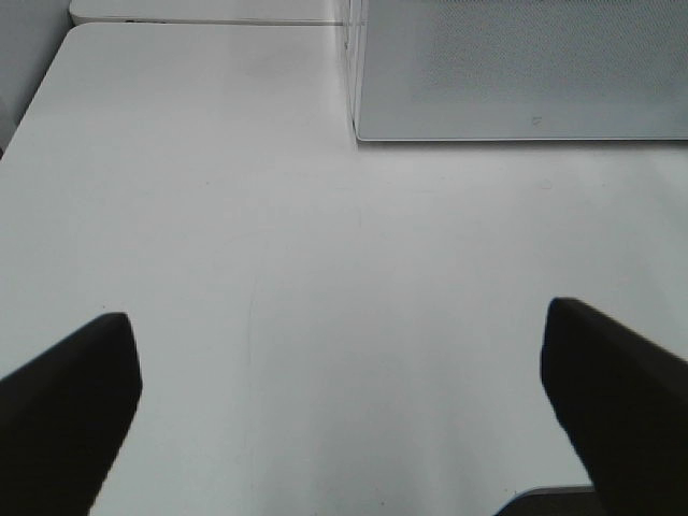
In this camera frame, the fingers aim at the microwave near (516,76) once they move up.
Relative to the gripper, the microwave near (516,76) is on the right.
The gripper's remaining advance to be level with the microwave near (516,76) is 395 mm.
